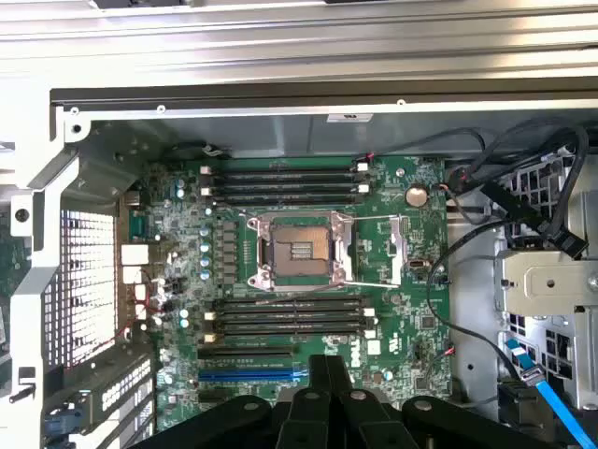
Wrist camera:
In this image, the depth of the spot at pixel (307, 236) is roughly three hundred fifty-seven millimetres.
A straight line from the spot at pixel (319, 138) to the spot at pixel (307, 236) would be ninety-nine millimetres long.
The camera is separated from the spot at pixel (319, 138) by three hundred one millimetres.
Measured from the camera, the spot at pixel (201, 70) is three hundred eighty-one millimetres away.
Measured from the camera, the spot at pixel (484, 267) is three hundred sixty-seven millimetres away.
